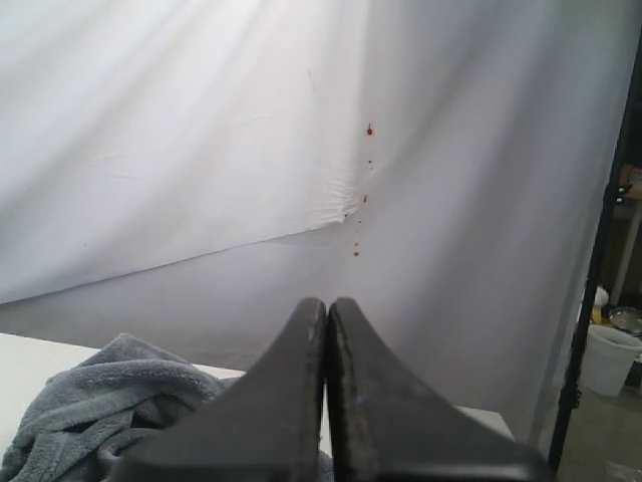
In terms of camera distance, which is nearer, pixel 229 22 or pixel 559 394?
pixel 229 22

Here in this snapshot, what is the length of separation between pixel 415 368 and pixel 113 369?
72.7 cm

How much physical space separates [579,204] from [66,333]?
1070 mm

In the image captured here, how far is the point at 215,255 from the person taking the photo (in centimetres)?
100.8

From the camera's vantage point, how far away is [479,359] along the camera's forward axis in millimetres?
1060

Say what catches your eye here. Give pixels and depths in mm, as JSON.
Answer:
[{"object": "towel", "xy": [96, 407], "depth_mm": 463}, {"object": "white bucket", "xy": [610, 357], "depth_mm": 2477}, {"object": "dark frame post", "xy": [592, 290], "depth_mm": 951}]

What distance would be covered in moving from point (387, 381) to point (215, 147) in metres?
0.922

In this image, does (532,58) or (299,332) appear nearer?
(299,332)

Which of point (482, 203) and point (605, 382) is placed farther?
point (605, 382)

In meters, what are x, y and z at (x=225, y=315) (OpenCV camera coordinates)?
(-0.199, 0.200, 1.035)

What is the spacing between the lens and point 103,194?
0.975 m

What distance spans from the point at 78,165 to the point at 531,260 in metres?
0.915

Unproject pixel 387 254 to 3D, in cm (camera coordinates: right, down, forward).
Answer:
(13.8, 7.0, 101.4)

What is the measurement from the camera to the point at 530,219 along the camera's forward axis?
99.2 cm

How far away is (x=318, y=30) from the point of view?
919 millimetres

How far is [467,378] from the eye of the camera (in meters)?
1.069

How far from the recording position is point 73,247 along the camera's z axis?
0.995 metres

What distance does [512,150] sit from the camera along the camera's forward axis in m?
0.964
